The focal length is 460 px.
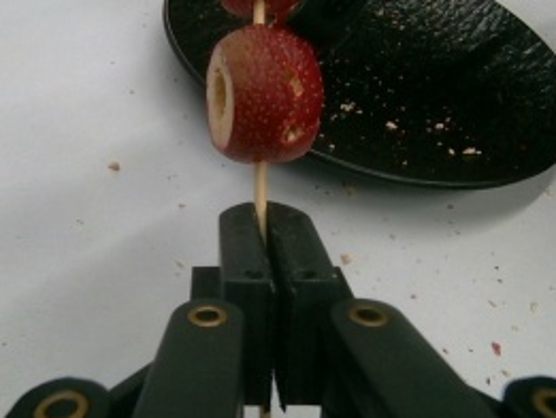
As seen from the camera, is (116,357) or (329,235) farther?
(329,235)

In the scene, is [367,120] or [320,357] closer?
[320,357]

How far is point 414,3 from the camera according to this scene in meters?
0.297

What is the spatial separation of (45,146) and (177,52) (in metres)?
0.069

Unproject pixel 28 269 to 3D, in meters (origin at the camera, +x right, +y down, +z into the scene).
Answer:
(-0.083, 0.020, 0.143)

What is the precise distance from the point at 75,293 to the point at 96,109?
0.090 metres

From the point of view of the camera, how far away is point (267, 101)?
0.081m

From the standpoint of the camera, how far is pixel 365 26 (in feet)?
0.905

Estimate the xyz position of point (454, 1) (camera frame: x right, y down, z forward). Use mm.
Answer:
(106, -127, 299)

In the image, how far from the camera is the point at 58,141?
0.589ft

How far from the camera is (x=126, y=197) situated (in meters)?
0.171

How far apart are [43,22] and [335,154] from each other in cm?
16.8

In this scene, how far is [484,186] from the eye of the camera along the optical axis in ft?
0.623

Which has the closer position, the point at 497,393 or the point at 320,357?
the point at 320,357

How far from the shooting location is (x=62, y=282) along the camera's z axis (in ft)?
0.471

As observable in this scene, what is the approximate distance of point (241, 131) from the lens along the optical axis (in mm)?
84

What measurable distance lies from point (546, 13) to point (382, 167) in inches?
10.52
